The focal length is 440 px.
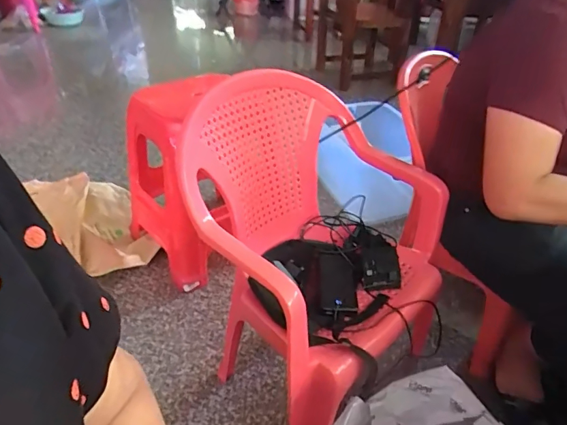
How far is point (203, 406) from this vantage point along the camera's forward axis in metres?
1.046

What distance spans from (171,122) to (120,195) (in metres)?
0.651

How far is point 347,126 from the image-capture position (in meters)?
0.983

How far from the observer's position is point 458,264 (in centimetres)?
97.9

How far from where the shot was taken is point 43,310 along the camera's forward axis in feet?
0.652

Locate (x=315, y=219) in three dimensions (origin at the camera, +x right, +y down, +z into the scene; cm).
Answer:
(7.7, 1.7, 105.3)

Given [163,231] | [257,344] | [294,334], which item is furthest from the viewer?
[163,231]

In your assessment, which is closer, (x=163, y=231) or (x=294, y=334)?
(x=294, y=334)

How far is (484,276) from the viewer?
2.959 ft

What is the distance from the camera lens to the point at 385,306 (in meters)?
0.860

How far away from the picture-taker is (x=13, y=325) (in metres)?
0.187

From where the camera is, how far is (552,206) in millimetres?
748

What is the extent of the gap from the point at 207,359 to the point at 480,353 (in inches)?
27.00

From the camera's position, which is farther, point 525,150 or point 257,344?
point 257,344

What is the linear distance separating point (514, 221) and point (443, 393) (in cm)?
35.2

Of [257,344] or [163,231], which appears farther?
[163,231]

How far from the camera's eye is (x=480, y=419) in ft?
2.526

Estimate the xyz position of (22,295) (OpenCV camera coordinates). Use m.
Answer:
(-0.106, 0.034, 0.189)

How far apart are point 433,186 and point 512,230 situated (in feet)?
0.591

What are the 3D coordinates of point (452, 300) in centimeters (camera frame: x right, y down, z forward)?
(54.9, 28.4, 140.7)

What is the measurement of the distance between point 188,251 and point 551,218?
0.918 m

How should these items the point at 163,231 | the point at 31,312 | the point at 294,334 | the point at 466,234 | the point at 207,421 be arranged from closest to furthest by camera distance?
the point at 31,312
the point at 294,334
the point at 466,234
the point at 207,421
the point at 163,231

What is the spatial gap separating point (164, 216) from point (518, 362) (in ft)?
3.220
